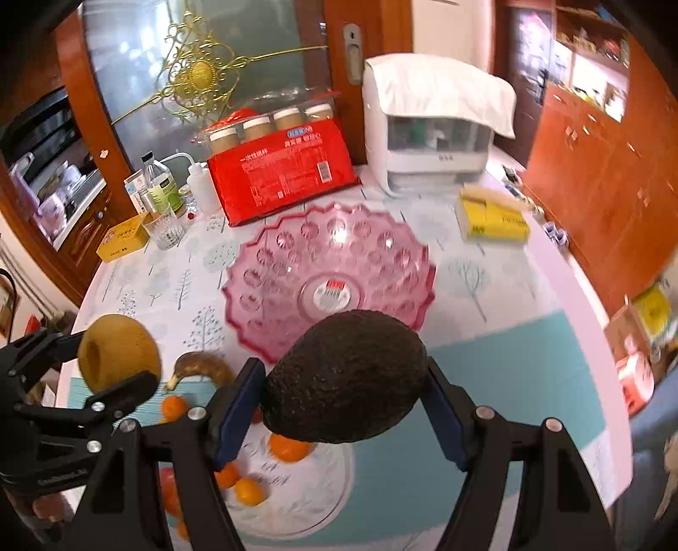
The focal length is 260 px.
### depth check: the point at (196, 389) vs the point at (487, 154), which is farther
the point at (487, 154)

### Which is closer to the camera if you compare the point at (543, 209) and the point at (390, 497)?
the point at (390, 497)

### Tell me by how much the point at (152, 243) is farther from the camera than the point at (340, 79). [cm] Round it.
~7 cm

